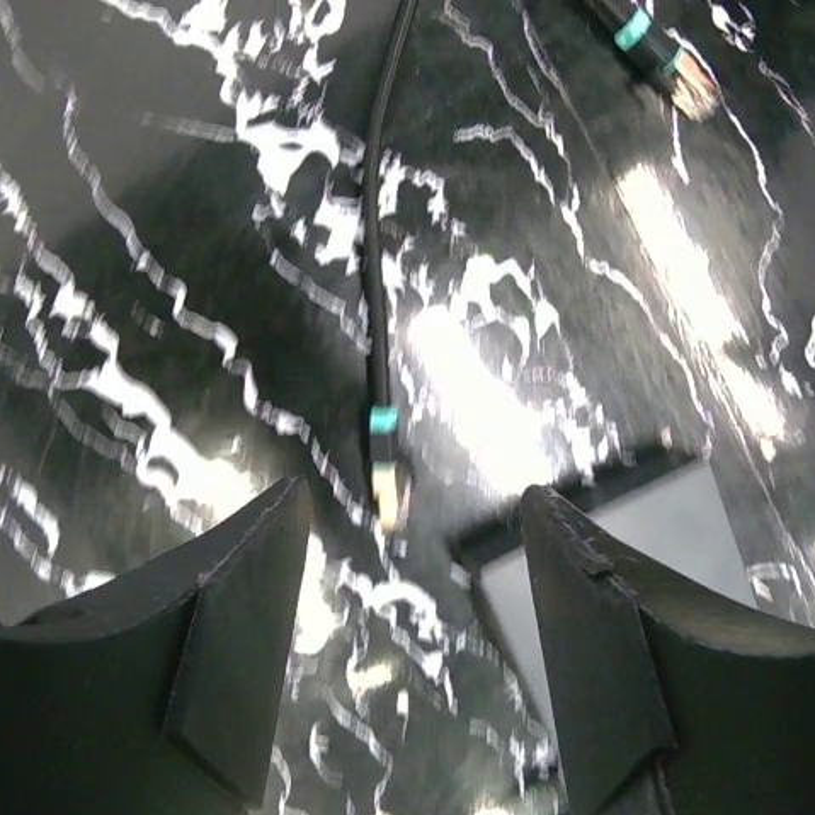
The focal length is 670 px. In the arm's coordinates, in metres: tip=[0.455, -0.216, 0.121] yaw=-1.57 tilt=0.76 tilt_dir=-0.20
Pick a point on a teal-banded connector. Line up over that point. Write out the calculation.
Teal-banded connector: pixel (654, 51)
Going straight down, the gripper lands at: (370, 434)
Gap right in the image: about 0.102 m
Gap up in the image: about 0.141 m
Image right, in the arm's axes = (cos(yaw), sin(yaw)) = (cos(-1.57), sin(-1.57)) = (0.001, -1.000)
Image up, in the arm's axes = (-sin(yaw), cos(yaw)) = (1.000, 0.001)
Move = gap right * image right + gap up * image up = 0.102 * (0.001, -1.000) + 0.141 * (1.000, 0.001) = (0.141, -0.102) m
Goal = tip + move = (0.455, -0.216) + (0.141, -0.102) = (0.596, -0.318) m
Length of the move = sqrt(0.141^2 + (-0.102)^2) = 0.174 m
Lined up already (within 0.02 m)? 0.174 >= 0.02, so no
